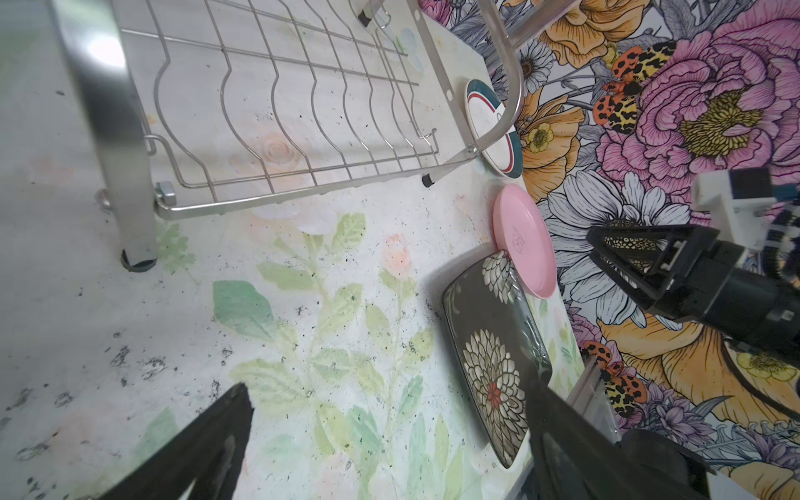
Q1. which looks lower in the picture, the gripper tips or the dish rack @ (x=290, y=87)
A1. In the picture, the gripper tips appear lower than the dish rack @ (x=290, y=87).

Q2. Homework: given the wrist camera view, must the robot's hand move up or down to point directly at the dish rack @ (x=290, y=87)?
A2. Looks like up.

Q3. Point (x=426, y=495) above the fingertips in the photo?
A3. No.

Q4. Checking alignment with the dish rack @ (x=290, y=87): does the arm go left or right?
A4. Left, as far as I can tell.

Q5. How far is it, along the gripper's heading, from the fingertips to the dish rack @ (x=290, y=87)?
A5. Roughly 0.245 m ahead of the tips.

